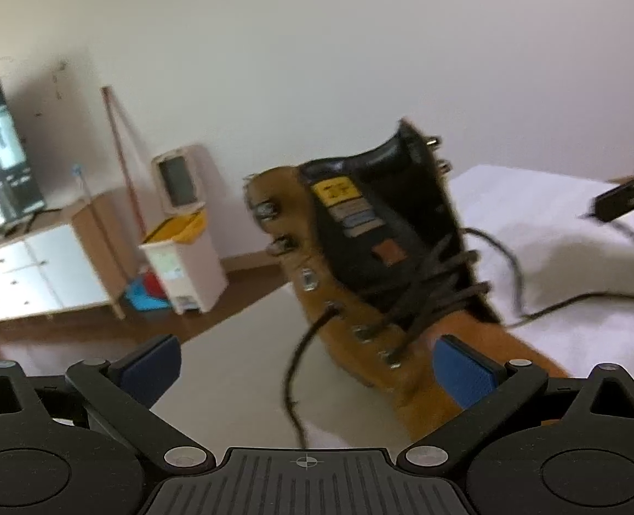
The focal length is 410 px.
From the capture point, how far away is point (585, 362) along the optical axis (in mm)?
250

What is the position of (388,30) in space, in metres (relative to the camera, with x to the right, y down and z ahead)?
(0.284, -0.875, 1.403)

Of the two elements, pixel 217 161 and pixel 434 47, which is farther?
pixel 217 161

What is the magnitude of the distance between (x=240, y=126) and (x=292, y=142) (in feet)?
0.767

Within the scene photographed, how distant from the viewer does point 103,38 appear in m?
1.491

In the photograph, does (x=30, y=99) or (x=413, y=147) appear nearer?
(x=413, y=147)

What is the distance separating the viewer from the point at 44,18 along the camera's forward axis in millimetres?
1432

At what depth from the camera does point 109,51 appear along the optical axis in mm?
1523

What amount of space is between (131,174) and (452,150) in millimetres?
1476

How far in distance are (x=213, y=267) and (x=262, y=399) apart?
156.0cm

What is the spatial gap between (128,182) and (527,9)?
1935 millimetres

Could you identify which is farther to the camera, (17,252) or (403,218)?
(17,252)

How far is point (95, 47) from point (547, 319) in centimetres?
198.9

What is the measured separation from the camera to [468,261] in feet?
0.758

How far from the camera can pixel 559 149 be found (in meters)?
1.543

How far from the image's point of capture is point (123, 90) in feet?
5.292

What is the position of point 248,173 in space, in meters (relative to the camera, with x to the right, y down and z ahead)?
(-0.300, -0.369, 1.766)

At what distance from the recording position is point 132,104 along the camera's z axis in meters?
1.645

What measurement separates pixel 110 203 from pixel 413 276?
1996 mm

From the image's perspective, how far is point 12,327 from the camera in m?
2.195

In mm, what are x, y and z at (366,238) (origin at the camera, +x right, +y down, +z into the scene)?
(29, -11, 244)

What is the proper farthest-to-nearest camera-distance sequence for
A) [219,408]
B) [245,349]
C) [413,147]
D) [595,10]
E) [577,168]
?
[577,168], [595,10], [245,349], [219,408], [413,147]

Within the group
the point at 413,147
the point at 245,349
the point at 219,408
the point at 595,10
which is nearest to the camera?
the point at 413,147
